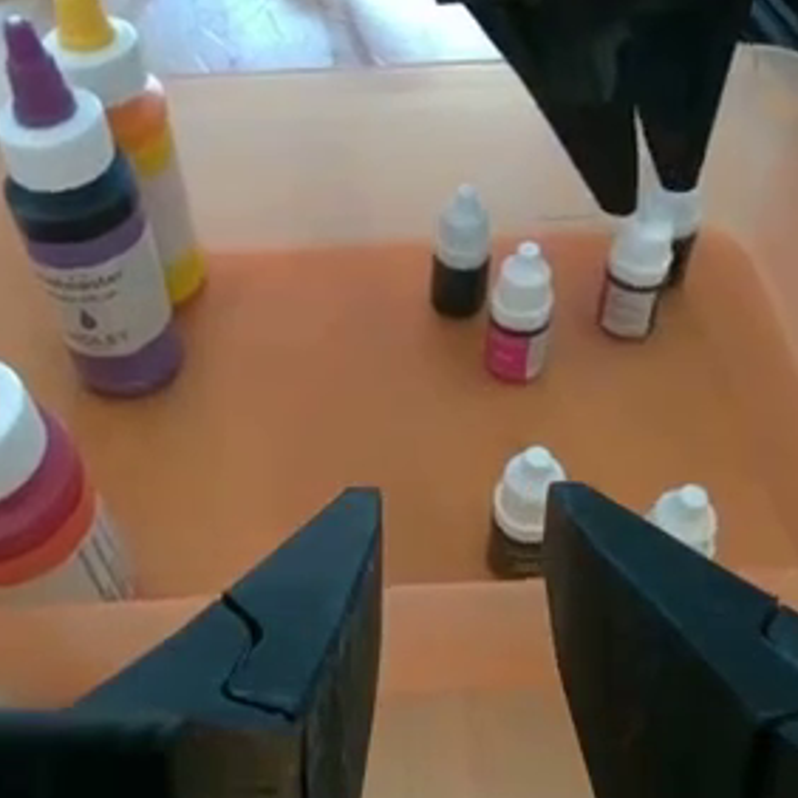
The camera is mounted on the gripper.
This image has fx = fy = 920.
Q1. If the photo is trimmed a little at a time from the top, which of the orange-bodied bottle at (x=97, y=49) or the purple-capped bottle at (x=72, y=188) gets cut off first?
A1. The orange-bodied bottle.

Q2. Because of the orange-bodied bottle at (x=97, y=49), which side of the frame is the risky lane, right or left?
A2. Left.

Q3. In a left-to-right mirrored copy of this picture, which half holds the purple-capped bottle at (x=72, y=188): left or right?
A3. Right.

